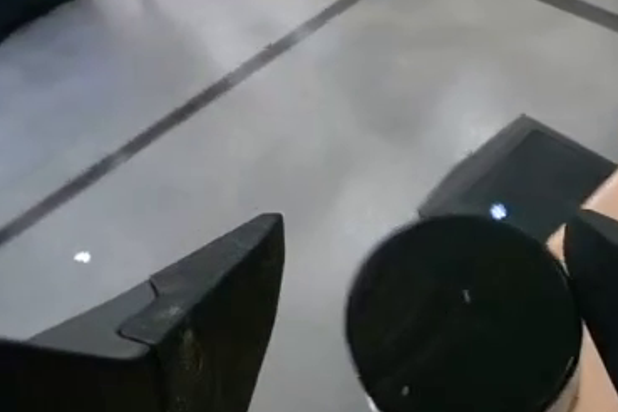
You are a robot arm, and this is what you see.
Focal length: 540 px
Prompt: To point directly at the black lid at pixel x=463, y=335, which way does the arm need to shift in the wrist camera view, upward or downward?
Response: Down

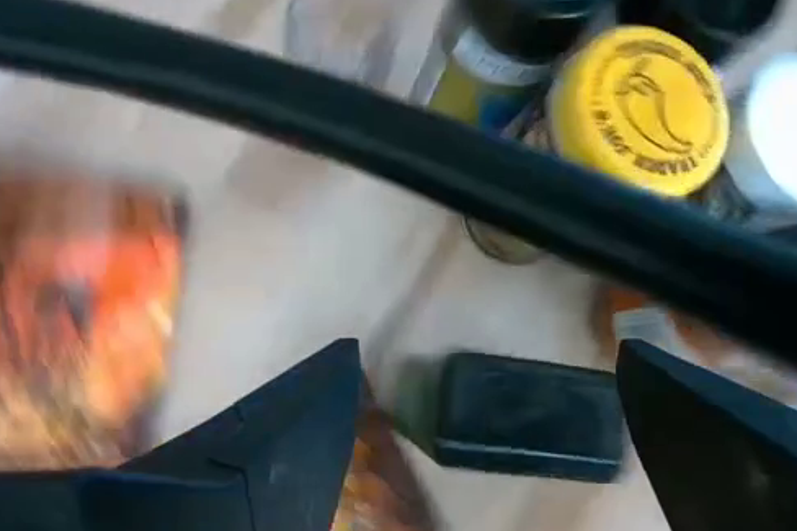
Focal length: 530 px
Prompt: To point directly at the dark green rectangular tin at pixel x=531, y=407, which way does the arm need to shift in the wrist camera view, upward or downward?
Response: Down

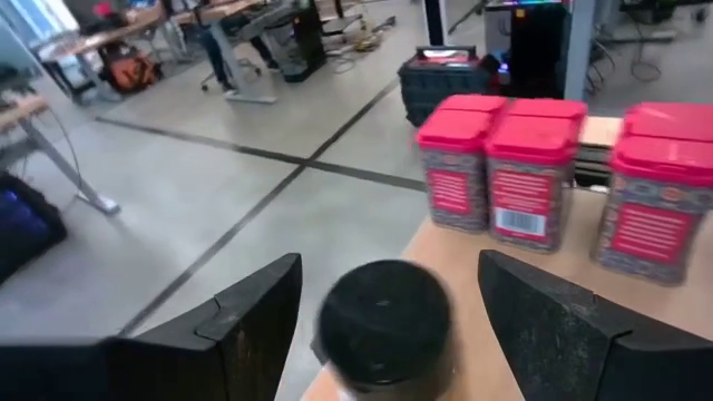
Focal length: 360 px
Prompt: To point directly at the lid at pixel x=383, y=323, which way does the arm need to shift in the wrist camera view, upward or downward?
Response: Down

